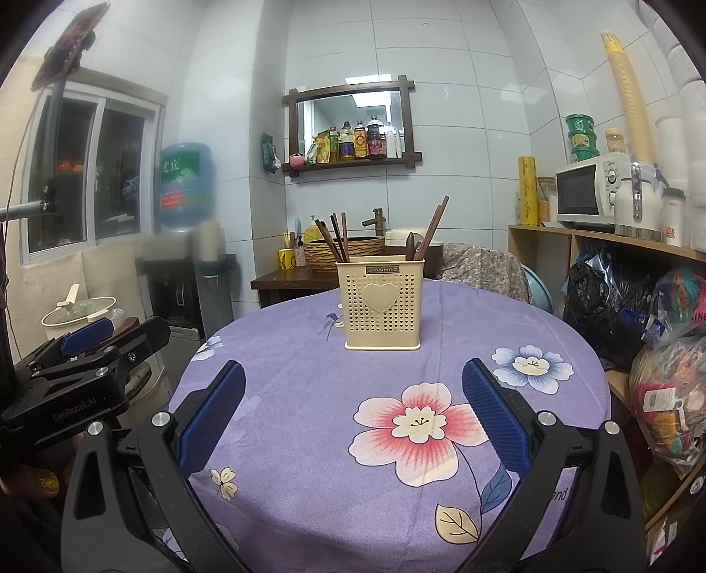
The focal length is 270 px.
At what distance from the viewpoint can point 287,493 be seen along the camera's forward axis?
182 mm

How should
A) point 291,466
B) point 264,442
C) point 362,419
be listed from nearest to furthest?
point 291,466 → point 264,442 → point 362,419

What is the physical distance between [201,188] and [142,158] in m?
0.453

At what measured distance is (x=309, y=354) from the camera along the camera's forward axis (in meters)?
0.453

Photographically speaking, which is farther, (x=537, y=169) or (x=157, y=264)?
(x=537, y=169)

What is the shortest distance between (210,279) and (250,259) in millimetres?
227

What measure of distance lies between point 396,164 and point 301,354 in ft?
4.077

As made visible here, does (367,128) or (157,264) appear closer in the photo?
(157,264)

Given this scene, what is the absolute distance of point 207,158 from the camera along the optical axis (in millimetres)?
1014

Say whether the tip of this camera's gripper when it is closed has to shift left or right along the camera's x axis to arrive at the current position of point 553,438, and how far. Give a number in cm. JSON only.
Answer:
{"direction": "right", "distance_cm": 5.6}

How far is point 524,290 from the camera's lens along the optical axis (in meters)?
0.952

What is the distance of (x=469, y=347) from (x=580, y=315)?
0.515 meters

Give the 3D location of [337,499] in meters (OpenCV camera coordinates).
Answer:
(-0.013, 0.184, 0.178)

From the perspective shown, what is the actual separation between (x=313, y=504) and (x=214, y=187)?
1332 mm

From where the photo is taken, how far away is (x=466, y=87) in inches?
46.23

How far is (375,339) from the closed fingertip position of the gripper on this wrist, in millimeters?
335

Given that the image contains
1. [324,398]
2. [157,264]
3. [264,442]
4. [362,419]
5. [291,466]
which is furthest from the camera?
[157,264]

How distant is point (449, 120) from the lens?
4.109 ft

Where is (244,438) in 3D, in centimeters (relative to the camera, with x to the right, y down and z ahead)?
(-12.2, 17.2, 25.0)

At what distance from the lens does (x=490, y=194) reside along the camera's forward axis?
51.68 inches

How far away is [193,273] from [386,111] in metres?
1.300

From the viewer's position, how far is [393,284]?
1.396ft

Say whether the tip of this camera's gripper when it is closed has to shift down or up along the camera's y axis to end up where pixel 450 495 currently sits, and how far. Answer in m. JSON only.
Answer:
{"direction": "down", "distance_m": 0.143}

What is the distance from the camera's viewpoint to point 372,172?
4.585 ft

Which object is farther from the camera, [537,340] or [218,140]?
[218,140]

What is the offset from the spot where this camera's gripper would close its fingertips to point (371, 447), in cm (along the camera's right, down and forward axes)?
(1.7, 13.1, 11.3)

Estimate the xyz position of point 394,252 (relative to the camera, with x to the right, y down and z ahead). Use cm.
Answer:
(15.3, -11.9, 100.9)
